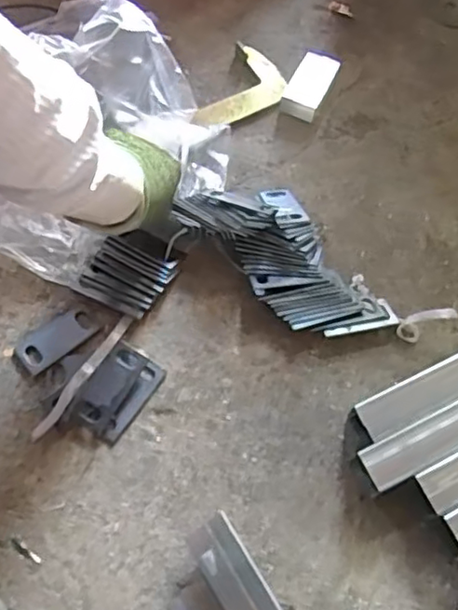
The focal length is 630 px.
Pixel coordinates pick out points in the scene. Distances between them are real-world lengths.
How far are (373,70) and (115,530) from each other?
71.3 cm

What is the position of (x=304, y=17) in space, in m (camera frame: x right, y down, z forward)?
(0.122, -0.462, 0.953)

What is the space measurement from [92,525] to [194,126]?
482 millimetres

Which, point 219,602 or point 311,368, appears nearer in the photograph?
point 219,602

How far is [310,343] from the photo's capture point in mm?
705

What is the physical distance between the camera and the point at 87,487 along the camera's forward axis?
0.64 meters

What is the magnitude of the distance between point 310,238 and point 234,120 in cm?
23.1

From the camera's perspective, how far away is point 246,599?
1.811 feet

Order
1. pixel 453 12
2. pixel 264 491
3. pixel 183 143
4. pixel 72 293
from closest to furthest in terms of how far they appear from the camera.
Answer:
1. pixel 264 491
2. pixel 72 293
3. pixel 183 143
4. pixel 453 12

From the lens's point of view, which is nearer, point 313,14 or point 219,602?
point 219,602

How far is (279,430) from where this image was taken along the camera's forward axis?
2.190 feet

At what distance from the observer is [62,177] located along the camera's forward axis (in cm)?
47.7

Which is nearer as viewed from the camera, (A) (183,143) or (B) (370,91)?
(A) (183,143)

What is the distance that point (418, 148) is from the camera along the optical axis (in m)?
0.85

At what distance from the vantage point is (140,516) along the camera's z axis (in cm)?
63.0

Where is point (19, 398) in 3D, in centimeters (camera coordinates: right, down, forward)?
(-21.9, 9.4, 67.0)

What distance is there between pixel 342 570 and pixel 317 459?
0.326ft

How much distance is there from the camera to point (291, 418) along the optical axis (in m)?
0.67

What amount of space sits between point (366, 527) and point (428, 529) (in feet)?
0.19

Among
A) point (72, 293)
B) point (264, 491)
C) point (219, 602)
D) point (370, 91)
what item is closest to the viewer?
point (219, 602)

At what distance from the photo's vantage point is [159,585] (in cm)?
60.8

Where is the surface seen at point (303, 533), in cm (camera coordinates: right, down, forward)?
(7.1, 21.4, 62.9)

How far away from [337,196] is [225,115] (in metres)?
0.19
